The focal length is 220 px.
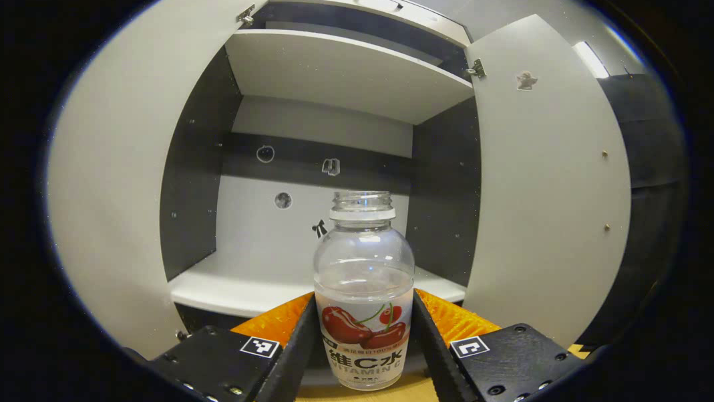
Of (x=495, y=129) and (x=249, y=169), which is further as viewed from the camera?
(x=249, y=169)

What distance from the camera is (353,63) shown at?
1.012ft

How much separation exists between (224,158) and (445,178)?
48.1 cm

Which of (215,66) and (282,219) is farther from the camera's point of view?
(282,219)

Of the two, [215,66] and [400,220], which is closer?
[215,66]

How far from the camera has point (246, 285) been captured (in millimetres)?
280

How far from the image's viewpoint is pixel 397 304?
0.096 metres

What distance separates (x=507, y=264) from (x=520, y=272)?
0.090ft

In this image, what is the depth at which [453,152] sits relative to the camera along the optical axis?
1.286 feet

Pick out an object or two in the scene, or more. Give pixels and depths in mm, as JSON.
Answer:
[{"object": "cabinet back wall", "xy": [254, 234], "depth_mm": 436}, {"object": "bottle", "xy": [363, 267], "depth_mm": 101}, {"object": "square black-and-white marker tag", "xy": [258, 346], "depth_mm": 64}]

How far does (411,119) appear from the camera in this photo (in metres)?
0.506

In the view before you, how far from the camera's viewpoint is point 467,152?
1.152 feet

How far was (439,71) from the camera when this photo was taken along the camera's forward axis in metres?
0.300

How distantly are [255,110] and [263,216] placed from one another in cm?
27.7

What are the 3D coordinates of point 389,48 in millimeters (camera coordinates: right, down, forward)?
(72, -417, 388)

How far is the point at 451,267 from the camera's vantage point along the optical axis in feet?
1.175

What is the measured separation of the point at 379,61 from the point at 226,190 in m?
0.426

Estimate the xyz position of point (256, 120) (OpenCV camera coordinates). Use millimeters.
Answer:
(-233, -206, 420)
